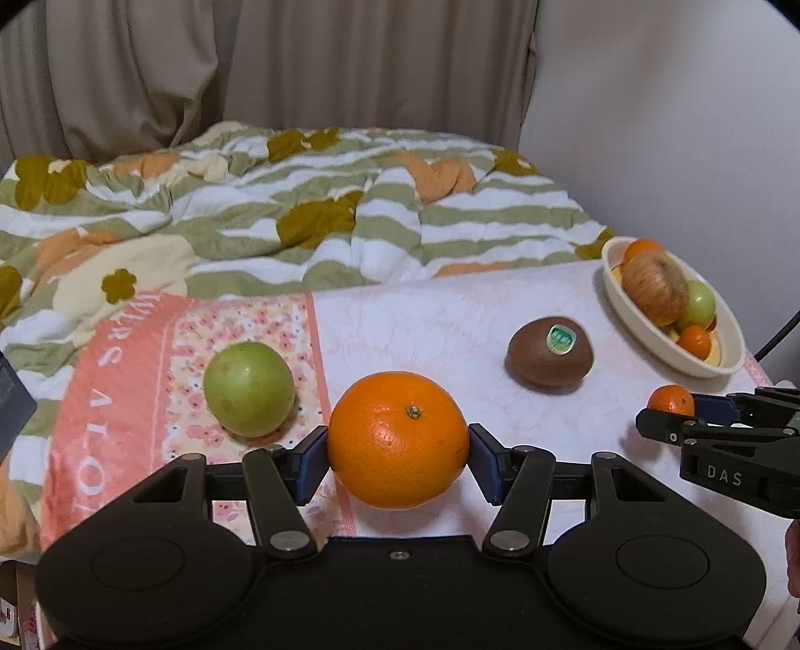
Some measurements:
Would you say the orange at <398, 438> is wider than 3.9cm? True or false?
True
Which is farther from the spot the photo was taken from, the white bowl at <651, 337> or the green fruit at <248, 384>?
The white bowl
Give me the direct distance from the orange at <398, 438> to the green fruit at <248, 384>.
9.6cm
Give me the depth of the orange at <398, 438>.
12.4cm
